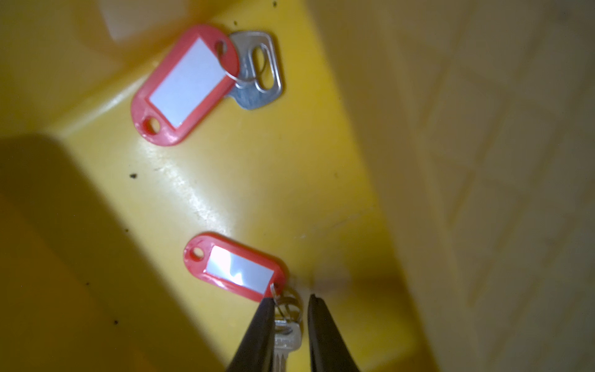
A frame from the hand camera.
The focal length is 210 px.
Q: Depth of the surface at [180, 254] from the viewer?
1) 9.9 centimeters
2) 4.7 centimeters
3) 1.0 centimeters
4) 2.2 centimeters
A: 1
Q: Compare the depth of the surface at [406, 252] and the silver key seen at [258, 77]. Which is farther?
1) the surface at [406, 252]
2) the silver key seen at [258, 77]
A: 1
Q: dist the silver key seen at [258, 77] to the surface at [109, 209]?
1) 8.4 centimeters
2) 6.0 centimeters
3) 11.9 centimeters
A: 1
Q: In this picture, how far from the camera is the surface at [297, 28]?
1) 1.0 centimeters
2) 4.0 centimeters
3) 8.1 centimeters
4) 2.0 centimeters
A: 3
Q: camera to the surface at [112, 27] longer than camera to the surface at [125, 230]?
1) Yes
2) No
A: 2
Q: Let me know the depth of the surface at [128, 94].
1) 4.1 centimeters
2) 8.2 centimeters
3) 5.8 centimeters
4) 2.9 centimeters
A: 2
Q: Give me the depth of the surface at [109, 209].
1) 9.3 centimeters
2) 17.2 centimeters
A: 1
